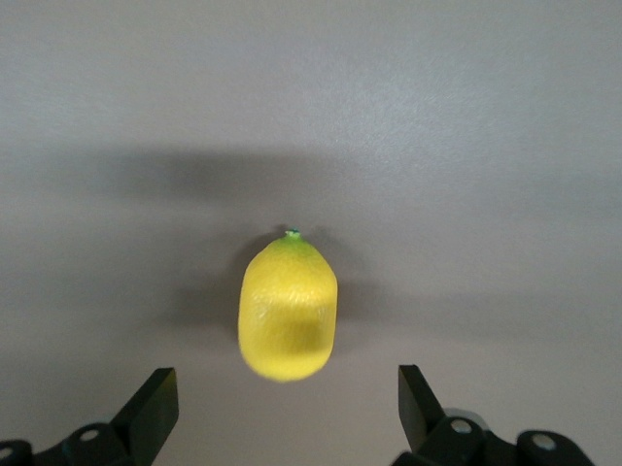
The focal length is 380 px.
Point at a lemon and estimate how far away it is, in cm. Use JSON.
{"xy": [288, 296], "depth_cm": 20.6}
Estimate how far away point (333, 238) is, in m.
0.25
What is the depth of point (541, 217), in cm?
24.6
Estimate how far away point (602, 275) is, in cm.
25.6
